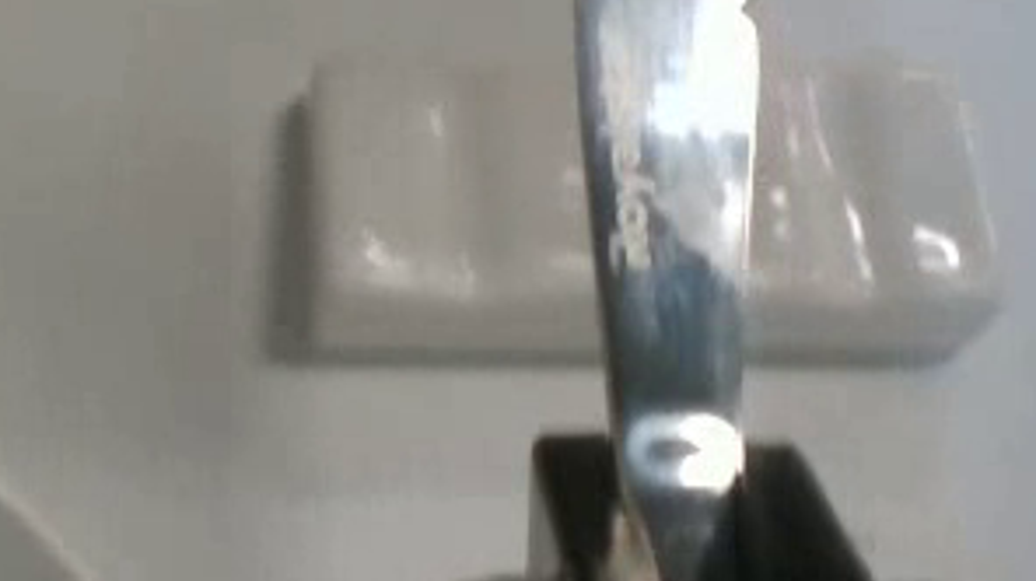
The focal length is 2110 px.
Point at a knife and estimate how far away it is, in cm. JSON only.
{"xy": [663, 36], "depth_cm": 17.9}
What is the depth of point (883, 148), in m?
0.330
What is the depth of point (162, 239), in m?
0.328
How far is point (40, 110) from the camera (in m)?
0.334
